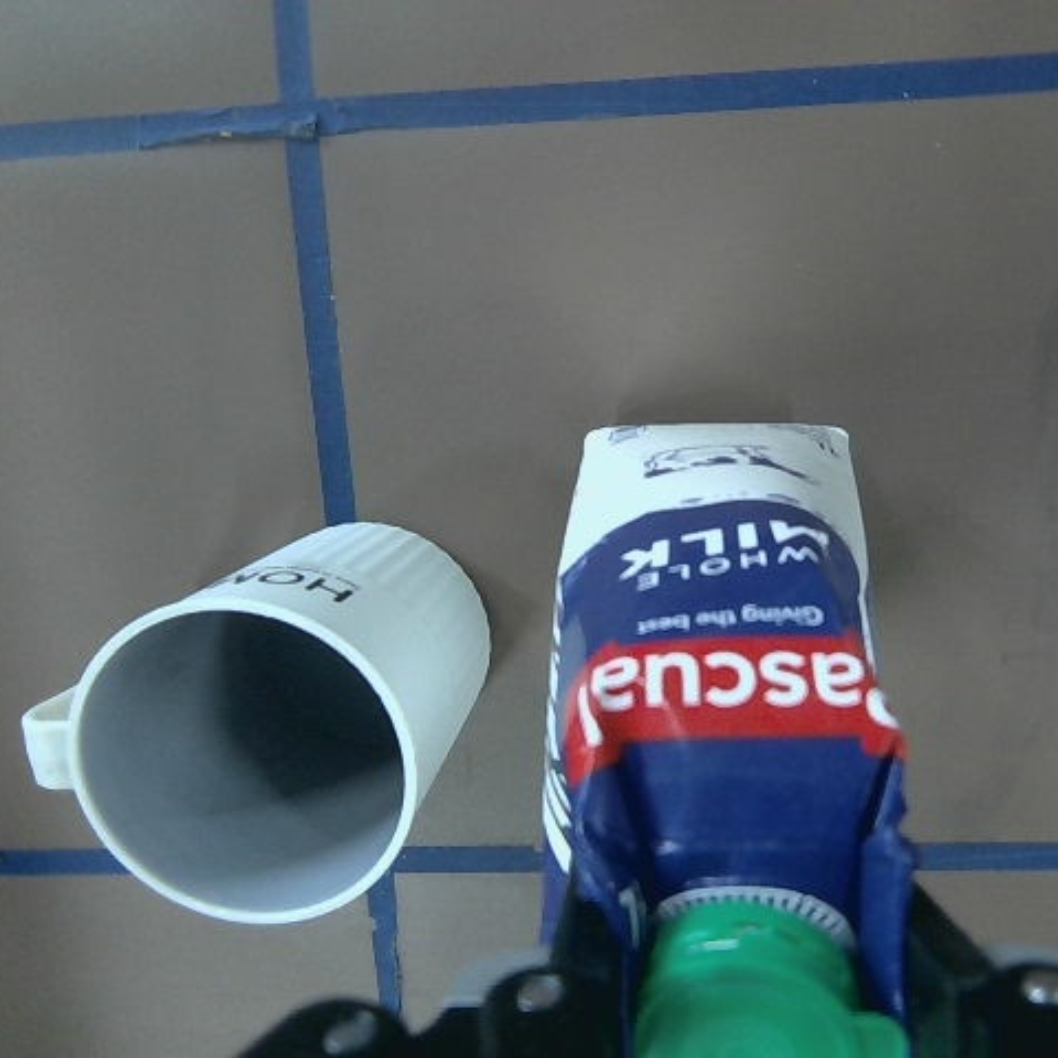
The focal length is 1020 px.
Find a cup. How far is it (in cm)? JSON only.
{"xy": [250, 743], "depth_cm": 30.3}
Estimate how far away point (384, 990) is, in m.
0.362
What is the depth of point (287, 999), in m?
0.366
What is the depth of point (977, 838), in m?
0.332
